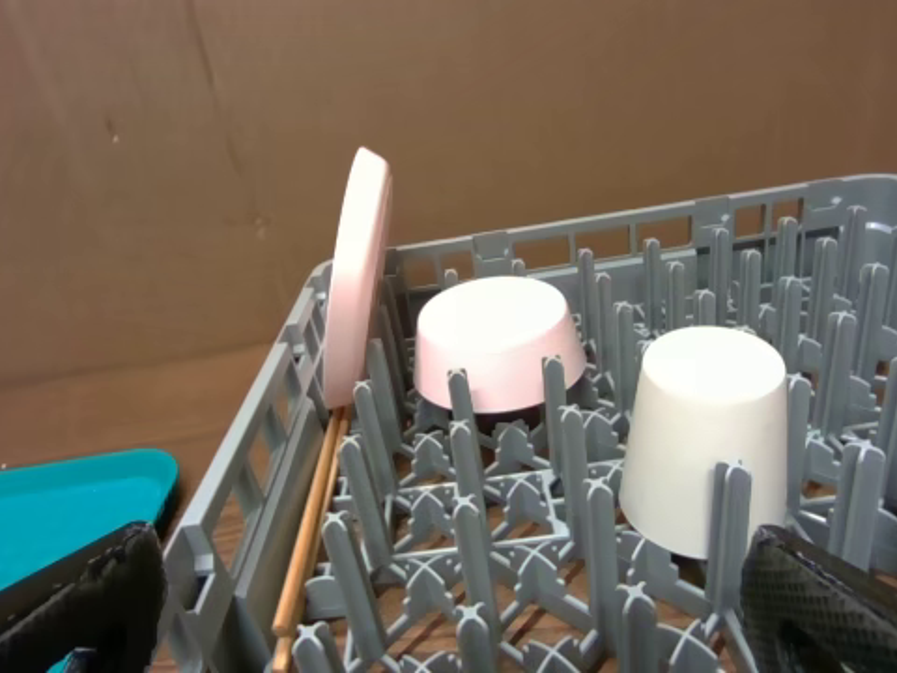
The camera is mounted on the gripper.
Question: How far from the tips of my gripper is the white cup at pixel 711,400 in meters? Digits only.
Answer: 0.177

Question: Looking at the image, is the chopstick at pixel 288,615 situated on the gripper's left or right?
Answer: left

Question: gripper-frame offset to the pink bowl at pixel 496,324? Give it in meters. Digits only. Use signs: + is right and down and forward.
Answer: 0.026, 0.080, 0.275

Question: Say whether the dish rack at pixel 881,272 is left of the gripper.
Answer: no

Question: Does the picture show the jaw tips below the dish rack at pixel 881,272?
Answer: yes

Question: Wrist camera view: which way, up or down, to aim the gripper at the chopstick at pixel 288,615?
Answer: down

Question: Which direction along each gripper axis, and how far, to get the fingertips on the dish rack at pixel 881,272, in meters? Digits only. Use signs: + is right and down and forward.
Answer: 0.296, 0.063, 0.328

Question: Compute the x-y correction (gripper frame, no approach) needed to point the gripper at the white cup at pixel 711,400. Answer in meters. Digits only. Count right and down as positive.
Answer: 0.102, 0.052

